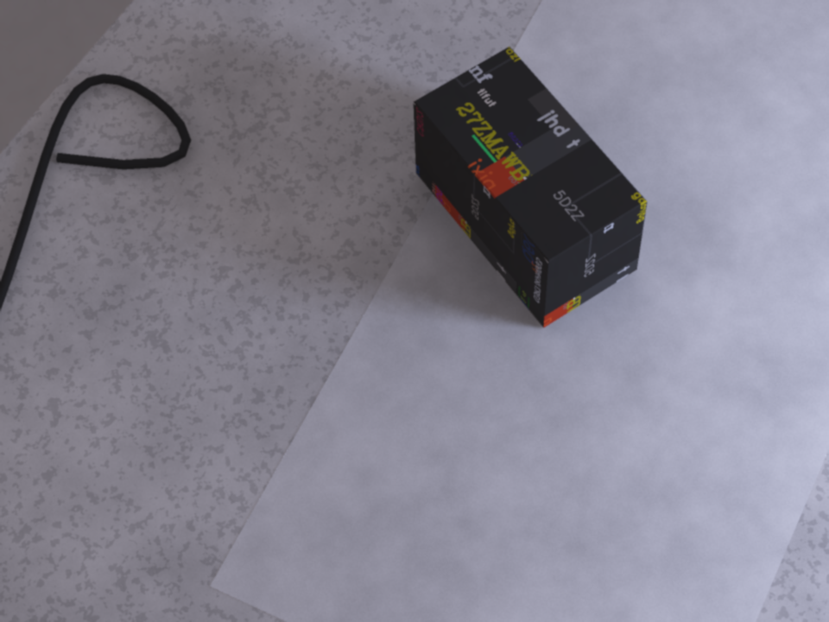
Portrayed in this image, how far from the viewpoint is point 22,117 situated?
91.34 inches

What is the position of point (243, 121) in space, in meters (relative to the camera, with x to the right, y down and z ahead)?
(-0.103, -0.114, 1.183)

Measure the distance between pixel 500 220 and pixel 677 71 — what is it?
0.188 metres

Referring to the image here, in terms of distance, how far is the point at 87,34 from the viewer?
237.7cm

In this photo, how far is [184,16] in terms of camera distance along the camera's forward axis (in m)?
1.222

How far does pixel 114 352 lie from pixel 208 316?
56 millimetres

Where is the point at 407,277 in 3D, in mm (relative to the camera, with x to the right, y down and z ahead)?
(-4, -19, 1128)

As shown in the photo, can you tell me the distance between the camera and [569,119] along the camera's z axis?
1.088 metres

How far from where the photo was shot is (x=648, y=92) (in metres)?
1.187

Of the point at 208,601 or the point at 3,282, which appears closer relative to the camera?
the point at 208,601

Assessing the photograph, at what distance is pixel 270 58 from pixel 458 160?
7.07 inches

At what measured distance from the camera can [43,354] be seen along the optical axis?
1.109m

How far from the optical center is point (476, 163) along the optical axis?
1.076 m

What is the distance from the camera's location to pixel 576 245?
41.36 inches

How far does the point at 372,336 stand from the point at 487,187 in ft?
0.364

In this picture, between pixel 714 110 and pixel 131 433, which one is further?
pixel 714 110
